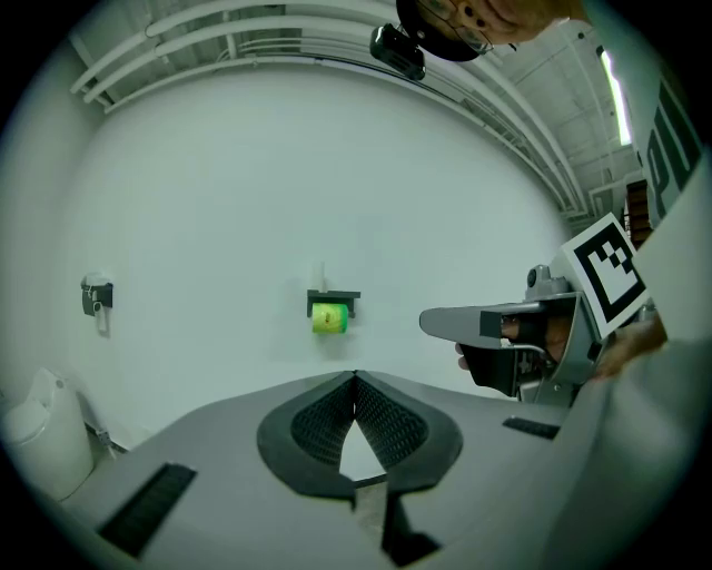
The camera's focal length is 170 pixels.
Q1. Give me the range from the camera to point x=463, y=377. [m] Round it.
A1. 0.75 meters

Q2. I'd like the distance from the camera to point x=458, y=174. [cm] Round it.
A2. 81 centimeters

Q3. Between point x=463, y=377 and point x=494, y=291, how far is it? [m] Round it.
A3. 0.54 meters

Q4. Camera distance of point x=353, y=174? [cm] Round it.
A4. 64 centimeters

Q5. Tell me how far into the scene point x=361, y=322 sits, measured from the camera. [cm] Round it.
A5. 62 centimeters

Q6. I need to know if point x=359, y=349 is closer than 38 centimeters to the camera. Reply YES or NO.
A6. NO

